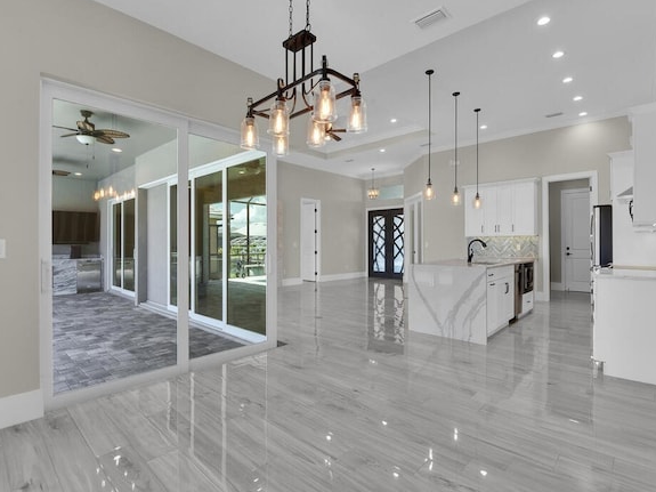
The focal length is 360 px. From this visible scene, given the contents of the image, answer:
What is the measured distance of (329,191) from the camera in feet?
36.2

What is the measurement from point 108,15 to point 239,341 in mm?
3290

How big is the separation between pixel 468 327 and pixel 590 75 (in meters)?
3.89

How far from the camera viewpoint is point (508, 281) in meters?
5.08

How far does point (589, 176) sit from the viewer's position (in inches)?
267

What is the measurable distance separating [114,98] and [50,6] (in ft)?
2.19

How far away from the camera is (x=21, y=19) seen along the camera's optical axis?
7.62 feet

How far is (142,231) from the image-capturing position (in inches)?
144

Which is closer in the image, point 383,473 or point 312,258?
point 383,473

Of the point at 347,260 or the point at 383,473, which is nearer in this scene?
the point at 383,473

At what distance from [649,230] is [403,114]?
4.00 metres

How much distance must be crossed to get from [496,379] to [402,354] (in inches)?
38.4

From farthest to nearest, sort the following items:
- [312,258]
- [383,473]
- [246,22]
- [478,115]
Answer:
[312,258] → [478,115] → [246,22] → [383,473]

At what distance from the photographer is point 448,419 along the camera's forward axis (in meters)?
2.48

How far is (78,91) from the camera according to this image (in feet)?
8.69

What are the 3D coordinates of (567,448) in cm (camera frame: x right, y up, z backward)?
(139, -118, -215)

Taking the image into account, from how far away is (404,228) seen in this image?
10671 millimetres

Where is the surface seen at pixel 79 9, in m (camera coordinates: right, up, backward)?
(-1.84, 1.74, -2.57)

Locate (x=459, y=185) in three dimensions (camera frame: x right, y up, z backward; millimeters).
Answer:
(2955, 1370, -8252)

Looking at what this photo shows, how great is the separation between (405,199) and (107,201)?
8.21 metres

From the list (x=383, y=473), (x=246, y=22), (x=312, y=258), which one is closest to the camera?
(x=383, y=473)

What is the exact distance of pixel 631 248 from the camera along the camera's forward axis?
15.1ft
